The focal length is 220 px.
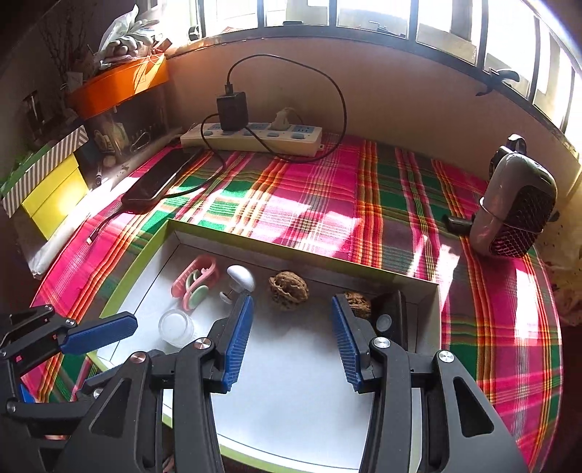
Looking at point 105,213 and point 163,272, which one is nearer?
point 163,272

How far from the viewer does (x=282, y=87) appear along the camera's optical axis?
359 millimetres

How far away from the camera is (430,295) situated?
0.148 meters

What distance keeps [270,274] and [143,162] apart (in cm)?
38.8

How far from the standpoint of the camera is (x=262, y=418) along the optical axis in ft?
0.383

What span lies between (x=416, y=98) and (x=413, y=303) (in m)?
0.356

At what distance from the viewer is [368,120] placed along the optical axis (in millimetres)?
359

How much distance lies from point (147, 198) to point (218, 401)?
0.254m

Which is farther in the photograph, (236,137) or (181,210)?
(236,137)

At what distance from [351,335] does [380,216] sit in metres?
0.186

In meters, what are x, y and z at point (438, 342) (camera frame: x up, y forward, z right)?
(-0.066, 0.115, 0.100)

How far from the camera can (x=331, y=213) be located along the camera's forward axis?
9.50 inches

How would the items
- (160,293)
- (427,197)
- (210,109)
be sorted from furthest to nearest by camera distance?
(210,109), (427,197), (160,293)

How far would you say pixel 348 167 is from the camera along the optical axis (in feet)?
1.018

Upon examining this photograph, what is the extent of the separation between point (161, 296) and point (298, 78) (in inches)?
16.39

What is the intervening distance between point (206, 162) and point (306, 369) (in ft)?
1.076

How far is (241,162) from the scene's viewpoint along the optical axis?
0.323m

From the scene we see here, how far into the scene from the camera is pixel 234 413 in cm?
11.8

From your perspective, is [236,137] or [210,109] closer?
[236,137]

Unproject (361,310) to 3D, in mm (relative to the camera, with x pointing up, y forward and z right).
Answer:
(-46, 145, 50)

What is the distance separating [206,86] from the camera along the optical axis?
0.384 metres

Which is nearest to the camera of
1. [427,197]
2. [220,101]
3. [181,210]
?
[181,210]

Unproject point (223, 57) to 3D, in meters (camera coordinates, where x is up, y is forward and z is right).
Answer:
(0.388, 0.328, -0.137)
